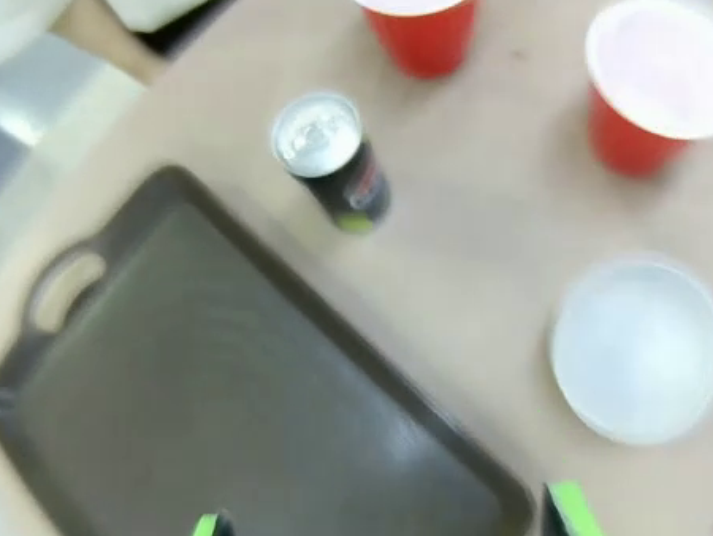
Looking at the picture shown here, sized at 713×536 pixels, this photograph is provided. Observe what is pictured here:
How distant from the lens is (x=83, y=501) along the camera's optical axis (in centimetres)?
40.7

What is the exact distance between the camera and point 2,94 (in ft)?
5.710

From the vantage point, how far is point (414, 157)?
1.354 feet

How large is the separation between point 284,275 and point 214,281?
58mm

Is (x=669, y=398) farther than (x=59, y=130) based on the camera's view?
No

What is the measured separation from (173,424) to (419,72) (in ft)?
1.054

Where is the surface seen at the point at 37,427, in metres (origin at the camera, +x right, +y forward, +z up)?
(-0.275, 0.428, -0.134)

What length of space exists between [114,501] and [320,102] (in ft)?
1.109

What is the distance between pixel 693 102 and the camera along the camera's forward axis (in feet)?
0.922

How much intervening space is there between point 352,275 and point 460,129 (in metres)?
0.134

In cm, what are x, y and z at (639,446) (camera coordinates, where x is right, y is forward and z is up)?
(19.2, 34.4, -11.9)

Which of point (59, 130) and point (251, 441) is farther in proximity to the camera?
point (59, 130)

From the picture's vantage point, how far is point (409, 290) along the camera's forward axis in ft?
1.294

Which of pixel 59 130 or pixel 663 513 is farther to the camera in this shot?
pixel 59 130

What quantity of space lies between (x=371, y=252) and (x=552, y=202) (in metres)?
0.133

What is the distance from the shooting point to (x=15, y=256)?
0.467 m

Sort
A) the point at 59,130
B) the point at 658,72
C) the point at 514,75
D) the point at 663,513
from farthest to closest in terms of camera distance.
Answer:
the point at 59,130
the point at 514,75
the point at 663,513
the point at 658,72

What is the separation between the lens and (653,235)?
1.214ft

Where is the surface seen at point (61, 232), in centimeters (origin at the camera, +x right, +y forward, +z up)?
(-26.1, 46.3, 3.4)

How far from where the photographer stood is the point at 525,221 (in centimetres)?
38.9

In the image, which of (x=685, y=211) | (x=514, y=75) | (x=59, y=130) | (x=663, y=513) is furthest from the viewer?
(x=59, y=130)

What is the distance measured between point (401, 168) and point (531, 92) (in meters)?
0.116

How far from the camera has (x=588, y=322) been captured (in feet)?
1.204
